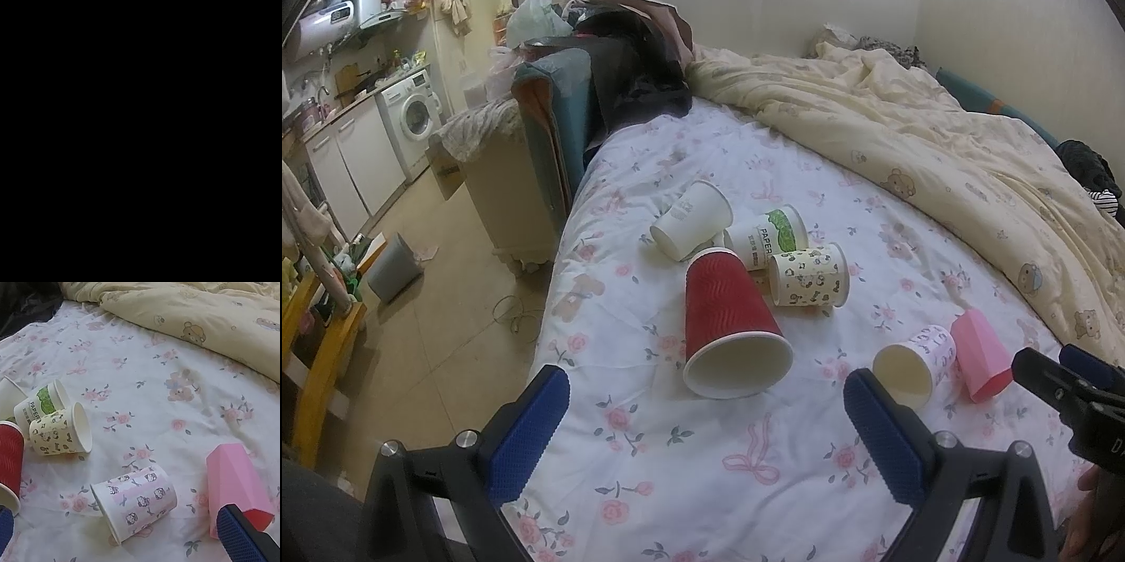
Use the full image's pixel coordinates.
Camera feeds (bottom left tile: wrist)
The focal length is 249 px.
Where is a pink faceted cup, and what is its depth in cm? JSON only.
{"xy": [235, 487], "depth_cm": 21.9}
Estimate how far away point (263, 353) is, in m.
0.34
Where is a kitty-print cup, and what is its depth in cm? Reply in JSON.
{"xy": [135, 501], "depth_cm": 22.6}
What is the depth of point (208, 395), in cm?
37.6
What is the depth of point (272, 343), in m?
0.33
